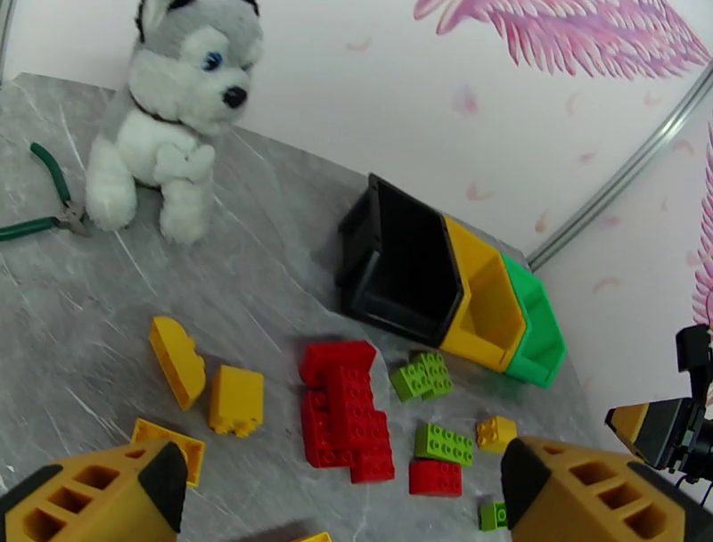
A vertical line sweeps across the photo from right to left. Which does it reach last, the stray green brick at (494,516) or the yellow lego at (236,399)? the yellow lego
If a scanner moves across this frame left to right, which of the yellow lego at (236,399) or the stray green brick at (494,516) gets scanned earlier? the yellow lego
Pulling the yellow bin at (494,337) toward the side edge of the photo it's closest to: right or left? right
